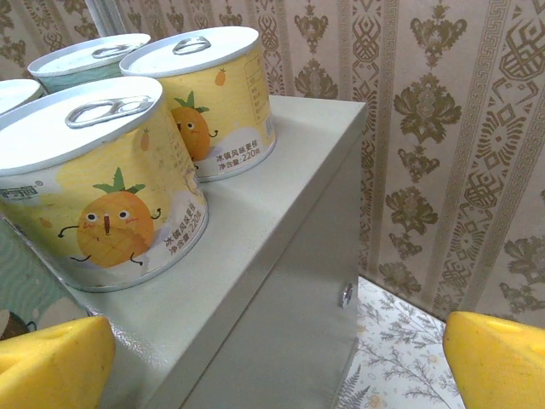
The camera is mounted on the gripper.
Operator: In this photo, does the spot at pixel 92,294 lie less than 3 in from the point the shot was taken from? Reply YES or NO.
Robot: NO
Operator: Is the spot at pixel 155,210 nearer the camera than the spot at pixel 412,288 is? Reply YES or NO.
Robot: YES
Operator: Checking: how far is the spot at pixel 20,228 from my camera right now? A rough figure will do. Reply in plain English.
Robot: In this image, the depth of the spot at pixel 20,228 is roughly 5 in.
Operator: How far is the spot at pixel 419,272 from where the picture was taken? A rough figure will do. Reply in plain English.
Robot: The spot at pixel 419,272 appears at a camera distance of 18 in.
